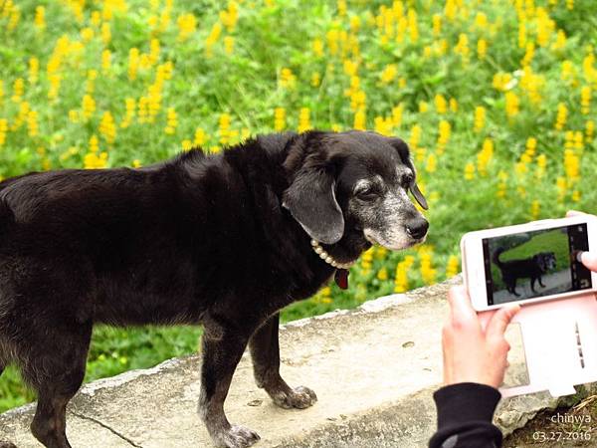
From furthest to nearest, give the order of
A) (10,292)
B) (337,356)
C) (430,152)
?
(430,152), (337,356), (10,292)

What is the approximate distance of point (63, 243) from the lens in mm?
3314

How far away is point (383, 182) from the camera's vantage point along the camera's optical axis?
3670mm

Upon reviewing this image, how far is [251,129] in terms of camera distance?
645cm

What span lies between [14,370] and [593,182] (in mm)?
3761

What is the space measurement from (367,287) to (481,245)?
328cm

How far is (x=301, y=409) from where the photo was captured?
3.91 m

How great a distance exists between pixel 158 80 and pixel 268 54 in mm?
1075

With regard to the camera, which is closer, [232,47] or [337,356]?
[337,356]

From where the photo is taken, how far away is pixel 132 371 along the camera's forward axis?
4.23m

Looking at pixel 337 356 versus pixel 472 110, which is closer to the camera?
pixel 337 356

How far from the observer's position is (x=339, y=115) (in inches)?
261

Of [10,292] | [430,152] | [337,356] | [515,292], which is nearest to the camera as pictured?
[515,292]

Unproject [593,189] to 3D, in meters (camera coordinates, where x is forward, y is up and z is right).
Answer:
(5.88, 0.20, 1.76)

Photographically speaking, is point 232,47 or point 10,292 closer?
point 10,292

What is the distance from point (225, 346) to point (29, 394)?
1359 mm

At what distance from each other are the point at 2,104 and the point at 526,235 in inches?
185

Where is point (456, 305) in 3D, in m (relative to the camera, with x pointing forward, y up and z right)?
(1.98, -0.16, 0.32)

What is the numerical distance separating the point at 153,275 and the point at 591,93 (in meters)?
4.21

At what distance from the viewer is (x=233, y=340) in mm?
3604

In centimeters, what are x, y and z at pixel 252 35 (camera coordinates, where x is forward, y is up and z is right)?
(732, 140, -34)

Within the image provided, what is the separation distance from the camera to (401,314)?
466 centimetres

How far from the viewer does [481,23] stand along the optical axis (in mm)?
7359
